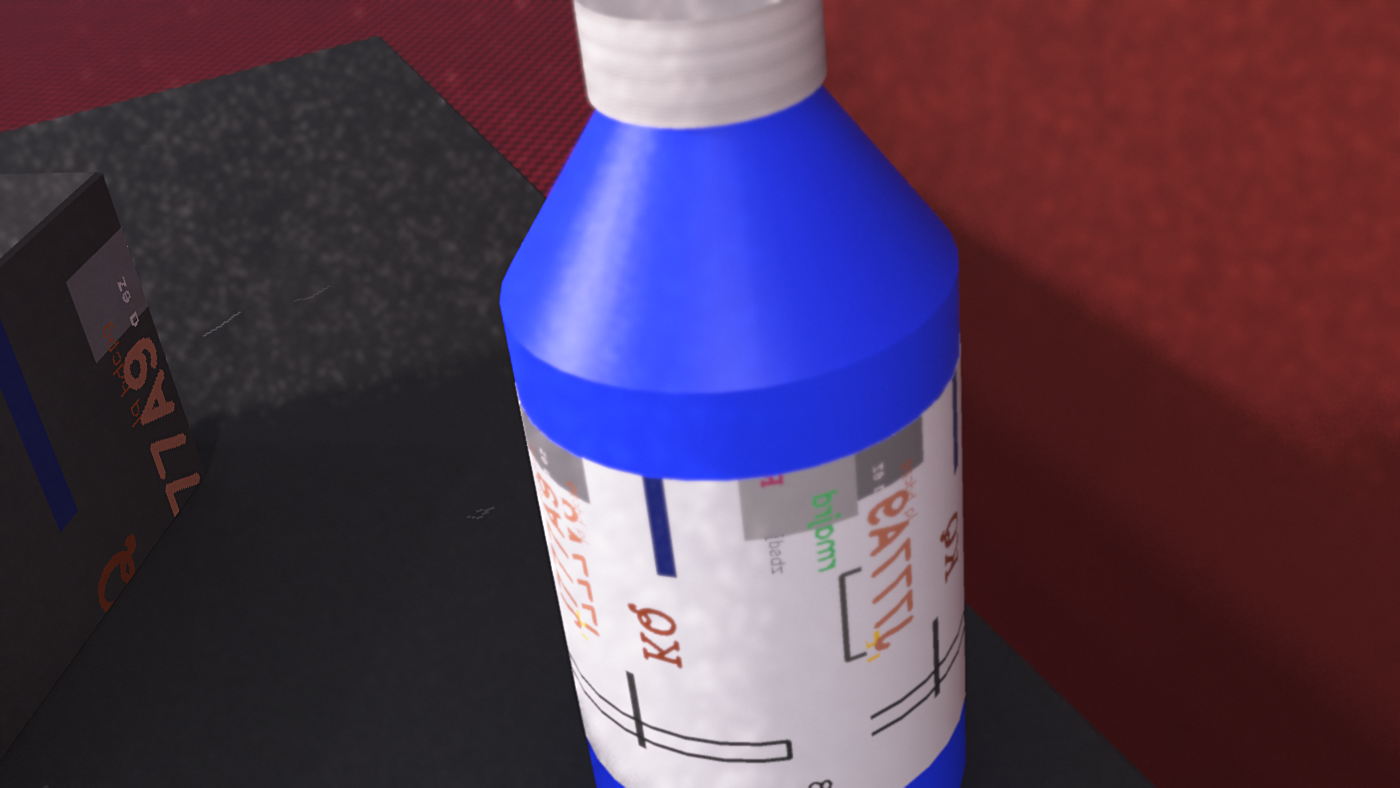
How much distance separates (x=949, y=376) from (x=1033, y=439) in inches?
15.71

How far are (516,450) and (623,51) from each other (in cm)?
17.0

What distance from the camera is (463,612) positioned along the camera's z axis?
296 millimetres

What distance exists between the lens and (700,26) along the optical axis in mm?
176

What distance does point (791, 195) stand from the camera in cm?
18.6

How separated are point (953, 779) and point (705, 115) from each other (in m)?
0.117

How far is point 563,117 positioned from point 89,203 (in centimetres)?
265.9

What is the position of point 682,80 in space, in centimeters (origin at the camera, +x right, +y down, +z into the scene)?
(-0.2, -3.6, 17.9)

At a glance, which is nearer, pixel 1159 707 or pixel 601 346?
pixel 601 346

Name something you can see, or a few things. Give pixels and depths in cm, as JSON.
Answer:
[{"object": "bottle", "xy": [744, 416], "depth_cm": 18.6}]

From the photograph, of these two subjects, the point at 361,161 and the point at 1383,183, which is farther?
the point at 361,161

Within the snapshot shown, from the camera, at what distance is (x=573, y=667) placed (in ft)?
0.773

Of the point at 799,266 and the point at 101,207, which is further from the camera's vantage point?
the point at 101,207

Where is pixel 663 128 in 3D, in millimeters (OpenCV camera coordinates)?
(-4, -32, 186)

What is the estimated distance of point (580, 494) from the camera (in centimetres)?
20.2

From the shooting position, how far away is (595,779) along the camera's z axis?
9.87 inches

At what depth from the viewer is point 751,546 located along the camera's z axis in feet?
0.644

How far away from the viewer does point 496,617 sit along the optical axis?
293 mm
